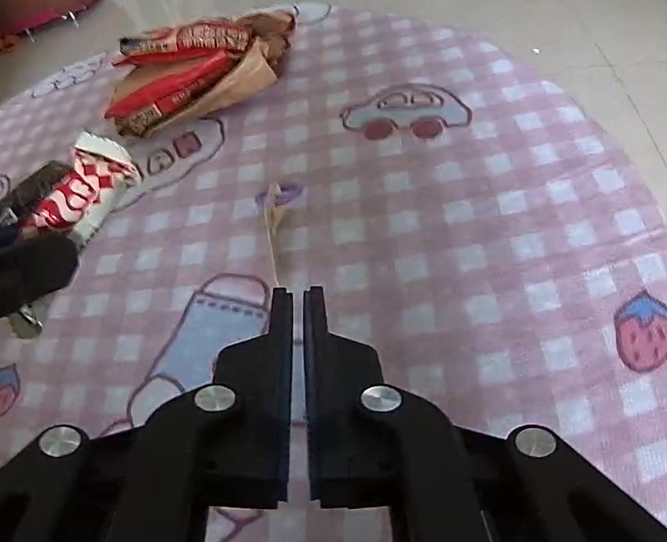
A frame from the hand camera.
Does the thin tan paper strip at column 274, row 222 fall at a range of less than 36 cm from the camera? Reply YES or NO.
YES.

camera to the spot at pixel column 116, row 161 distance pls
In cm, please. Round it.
16

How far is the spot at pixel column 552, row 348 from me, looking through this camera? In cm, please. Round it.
16

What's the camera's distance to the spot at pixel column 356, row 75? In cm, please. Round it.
28

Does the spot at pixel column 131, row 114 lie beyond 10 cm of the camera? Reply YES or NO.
YES.

